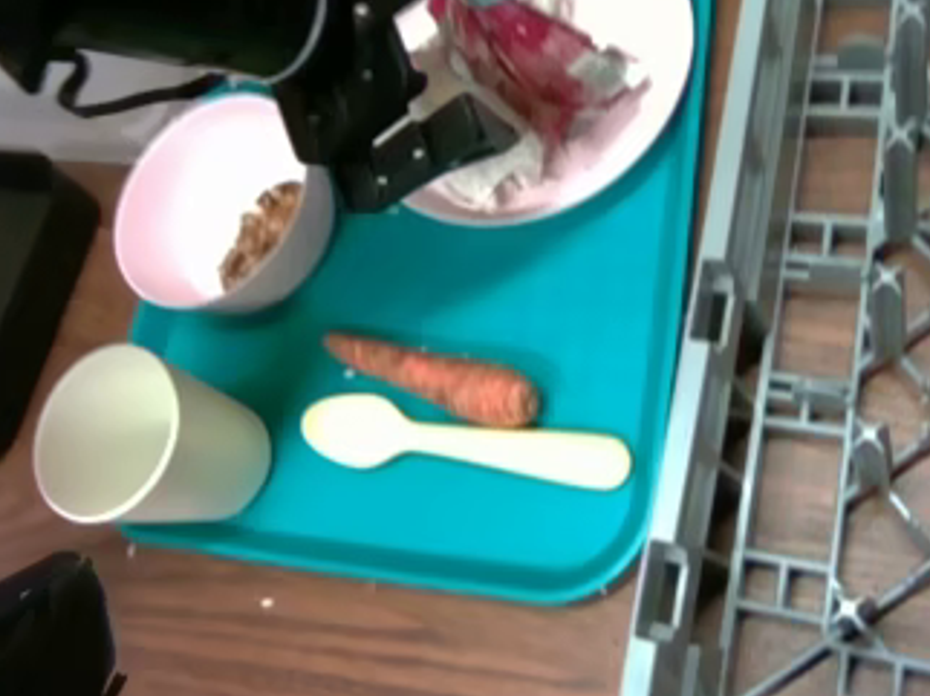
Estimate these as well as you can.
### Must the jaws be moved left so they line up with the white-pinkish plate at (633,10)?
no

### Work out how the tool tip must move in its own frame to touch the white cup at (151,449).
Using the gripper's own axes, the move from the fingertips to the white cup at (151,449) is 0.185 m left, 0.185 m down and 0.280 m forward.

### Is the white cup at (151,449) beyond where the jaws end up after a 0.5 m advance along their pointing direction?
no

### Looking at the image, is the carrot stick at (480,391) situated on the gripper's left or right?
From what I can see, left.

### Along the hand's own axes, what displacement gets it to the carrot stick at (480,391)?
Shift 0.033 m left, 0.154 m down and 0.282 m forward.

